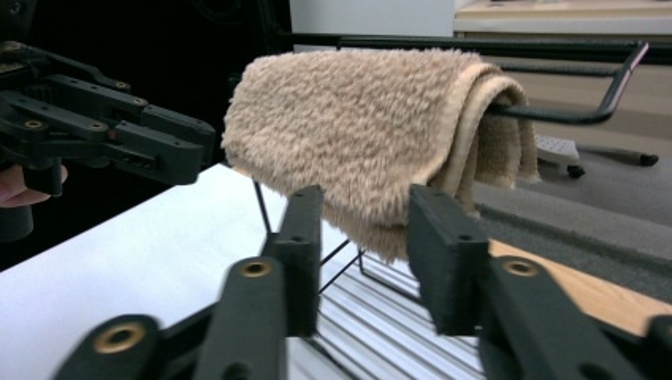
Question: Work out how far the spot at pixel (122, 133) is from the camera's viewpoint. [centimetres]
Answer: The camera sees the spot at pixel (122, 133) at a depth of 16.5 centimeters.

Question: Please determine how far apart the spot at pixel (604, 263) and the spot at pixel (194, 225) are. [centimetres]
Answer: The spot at pixel (604, 263) and the spot at pixel (194, 225) sit about 127.2 centimeters from each other.

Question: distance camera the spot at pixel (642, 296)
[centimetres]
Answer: The spot at pixel (642, 296) lies at roughly 36.3 centimeters from the camera.

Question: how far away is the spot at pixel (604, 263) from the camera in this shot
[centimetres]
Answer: As far as I can tell, the spot at pixel (604, 263) is 112.6 centimeters from the camera.

